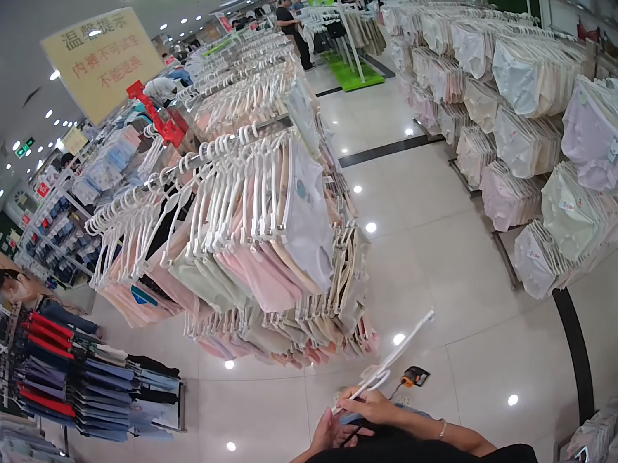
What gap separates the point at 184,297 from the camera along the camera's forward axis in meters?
0.416

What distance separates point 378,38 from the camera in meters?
2.211

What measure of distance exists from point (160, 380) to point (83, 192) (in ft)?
5.244

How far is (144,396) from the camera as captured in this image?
0.918 metres

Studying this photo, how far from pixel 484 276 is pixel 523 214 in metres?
0.439

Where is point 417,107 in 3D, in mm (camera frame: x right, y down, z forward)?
(837, -954, 1660)

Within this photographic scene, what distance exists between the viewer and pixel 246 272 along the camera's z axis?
343 millimetres

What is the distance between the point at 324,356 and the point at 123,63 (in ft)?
3.668

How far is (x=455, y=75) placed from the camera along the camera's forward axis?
1.061 m

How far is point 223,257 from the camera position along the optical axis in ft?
1.085

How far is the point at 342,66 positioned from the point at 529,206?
3255 mm

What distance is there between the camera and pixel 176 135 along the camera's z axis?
46.5 cm

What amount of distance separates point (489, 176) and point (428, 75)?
808 mm

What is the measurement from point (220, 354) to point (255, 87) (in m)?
0.798

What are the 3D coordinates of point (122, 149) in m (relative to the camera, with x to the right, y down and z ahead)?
(-1.403, -0.628, 1.468)

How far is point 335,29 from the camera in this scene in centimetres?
214.9

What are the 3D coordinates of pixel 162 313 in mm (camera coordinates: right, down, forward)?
(-325, 183, 478)

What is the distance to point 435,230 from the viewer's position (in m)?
1.510
